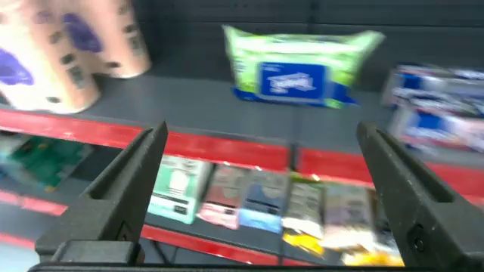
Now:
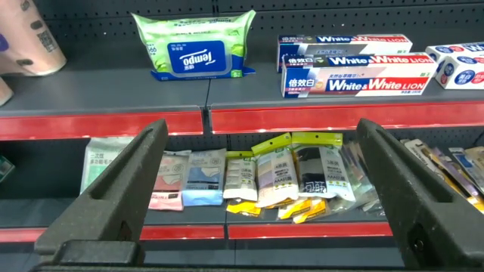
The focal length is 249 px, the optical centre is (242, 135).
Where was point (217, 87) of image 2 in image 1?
[308, 117]
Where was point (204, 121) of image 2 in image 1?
[291, 160]
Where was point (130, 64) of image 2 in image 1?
[211, 75]
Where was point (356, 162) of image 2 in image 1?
hidden
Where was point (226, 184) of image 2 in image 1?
[287, 211]
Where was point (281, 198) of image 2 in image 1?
[350, 242]
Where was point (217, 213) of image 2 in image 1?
[273, 241]
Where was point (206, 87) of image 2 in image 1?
[294, 115]
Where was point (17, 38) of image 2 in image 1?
[110, 41]
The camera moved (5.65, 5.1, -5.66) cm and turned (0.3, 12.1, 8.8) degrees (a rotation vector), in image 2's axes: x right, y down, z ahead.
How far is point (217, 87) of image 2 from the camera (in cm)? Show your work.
Match in image 1: (308, 117)
Lens distortion: small
Without the rotation = (308, 117) rotated by (-0.3, -12.1, -8.8) degrees = (251, 113)
Disparity in x = 251 - 217 = 34 px
Pixels from centre = 251 - 242 = 9 px
Depth = (focal length * move right - pixels from centre * move ahead) / disparity = (249 * 5.65 - 9 * (-5.66)) / 34 = (1406.85 - (-50.94)) / 34 = 1457.79 / 34 = 42.9 cm
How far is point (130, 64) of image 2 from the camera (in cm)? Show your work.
Match in image 1: (211, 75)
Lens distortion: small
Without the rotation = (211, 75) rotated by (-0.3, -12.1, -8.8) degrees = (146, 83)
Disparity in y = 83 - 64 = 19 px
Pixels from centre = 83 - 135 = -52 px
Depth = (focal length * move down - pixels from centre * move ahead) / disparity = (249 * 5.1 - (-52) * (-5.66)) / 19 = (1269.9 - 294.32) / 19 = 975.58 / 19 = 51.3 cm
